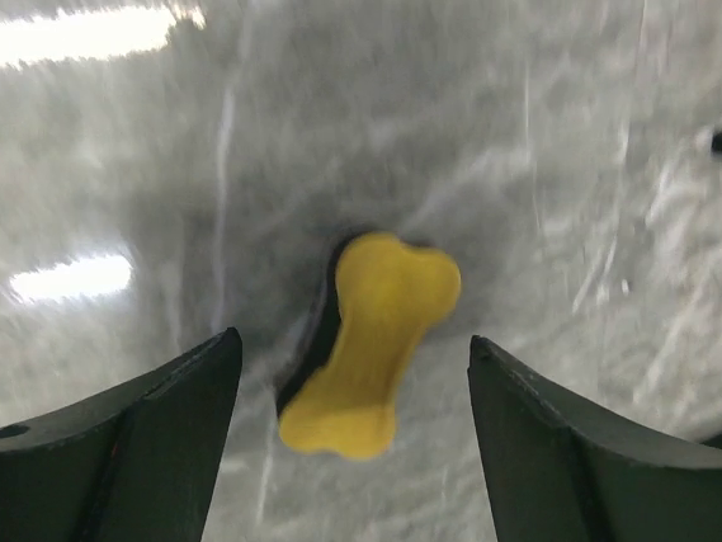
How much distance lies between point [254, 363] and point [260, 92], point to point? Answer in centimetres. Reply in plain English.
That's roughly 8.2 cm.
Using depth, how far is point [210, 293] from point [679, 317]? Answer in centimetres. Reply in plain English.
18.0 cm or so.
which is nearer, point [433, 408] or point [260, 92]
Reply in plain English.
Point [260, 92] sits closer.
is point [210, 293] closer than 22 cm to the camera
Yes
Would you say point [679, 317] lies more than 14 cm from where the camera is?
Yes
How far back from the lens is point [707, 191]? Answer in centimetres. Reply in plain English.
I'd say 17.5 cm.
